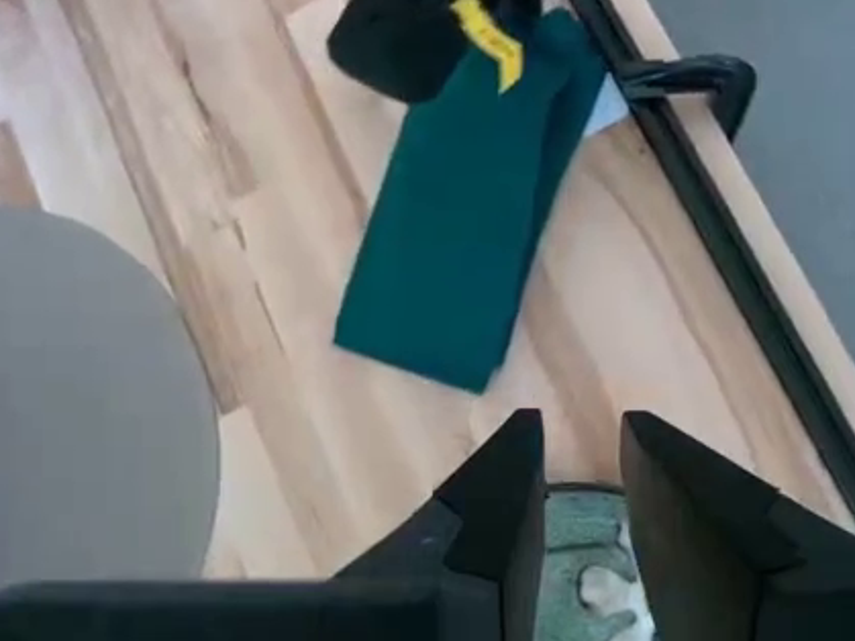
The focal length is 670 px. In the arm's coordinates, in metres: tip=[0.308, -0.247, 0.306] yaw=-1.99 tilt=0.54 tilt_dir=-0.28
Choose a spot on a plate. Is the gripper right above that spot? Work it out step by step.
Plate: pixel (590, 570)
Going straight down, the gripper lands at: (585, 443)
Error right in the picture ≈ 0.003 m
Error up in the picture ≈ -0.074 m
Picture right, in the arm's axes = (cos(yaw), sin(yaw)) = (cos(-1.99), sin(-1.99)) = (-0.407, -0.913)
Picture up, in the arm's axes = (-sin(yaw), cos(yaw)) = (0.913, -0.407)
Move = error right * picture right + error up * picture up = 0.003 * (-0.407, -0.913) + (-0.074) * (0.913, -0.407) = (-0.069, 0.027) m
Target = tip + move = (0.308, -0.247) + (-0.069, 0.027) = (0.239, -0.220) m
Length of the move = sqrt((-0.069)^2 + 0.027^2) = 0.074 m
Lined up (within 0.02 m)? 0.074 >= 0.02, so no
